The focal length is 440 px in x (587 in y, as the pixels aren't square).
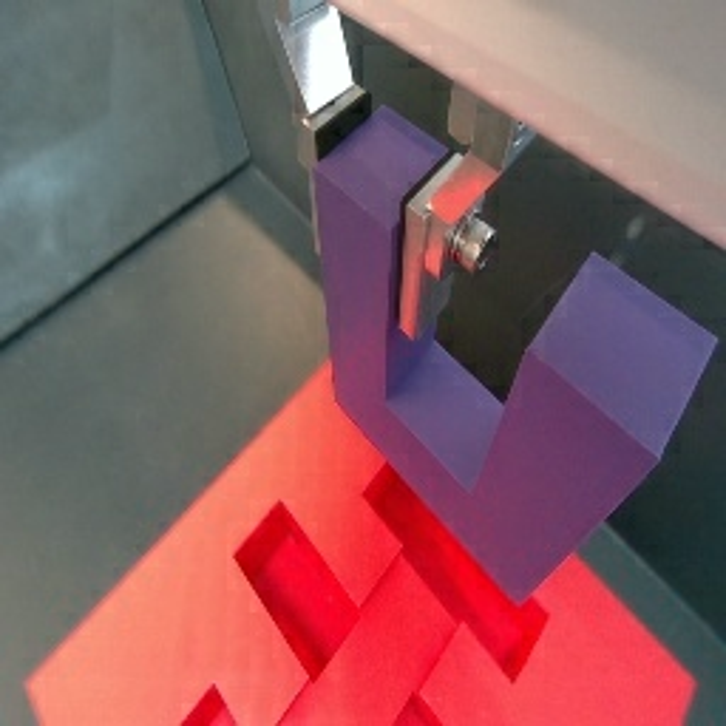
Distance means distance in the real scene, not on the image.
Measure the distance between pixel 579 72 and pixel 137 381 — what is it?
1.135 ft

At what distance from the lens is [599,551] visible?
29.4 centimetres

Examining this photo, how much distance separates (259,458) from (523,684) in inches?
6.46

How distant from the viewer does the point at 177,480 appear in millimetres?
309

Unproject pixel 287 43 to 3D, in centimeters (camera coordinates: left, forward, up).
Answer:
(1.8, 11.7, 6.4)

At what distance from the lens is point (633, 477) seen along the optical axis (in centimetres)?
9.5

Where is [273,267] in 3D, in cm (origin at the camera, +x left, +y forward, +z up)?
(7.2, 39.2, 6.3)

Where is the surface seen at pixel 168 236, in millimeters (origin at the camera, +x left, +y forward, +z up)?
(171, 405, 87)

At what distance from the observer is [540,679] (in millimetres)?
214

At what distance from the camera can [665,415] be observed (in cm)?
9.0

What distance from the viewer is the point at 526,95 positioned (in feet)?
0.226

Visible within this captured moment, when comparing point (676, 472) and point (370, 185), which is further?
point (676, 472)

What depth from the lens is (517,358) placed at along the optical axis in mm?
311

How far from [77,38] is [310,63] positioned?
0.364 meters

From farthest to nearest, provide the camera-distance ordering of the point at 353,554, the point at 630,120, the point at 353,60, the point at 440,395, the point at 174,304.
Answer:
1. the point at 174,304
2. the point at 353,60
3. the point at 353,554
4. the point at 440,395
5. the point at 630,120

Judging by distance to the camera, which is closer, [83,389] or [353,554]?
[353,554]

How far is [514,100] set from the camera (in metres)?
0.070

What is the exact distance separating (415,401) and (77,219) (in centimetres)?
34.2

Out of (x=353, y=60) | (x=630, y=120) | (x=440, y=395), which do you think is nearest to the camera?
(x=630, y=120)

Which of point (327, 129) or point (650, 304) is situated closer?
point (650, 304)

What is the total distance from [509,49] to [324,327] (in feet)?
0.994

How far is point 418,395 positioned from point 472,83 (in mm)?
108

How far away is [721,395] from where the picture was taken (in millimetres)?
234
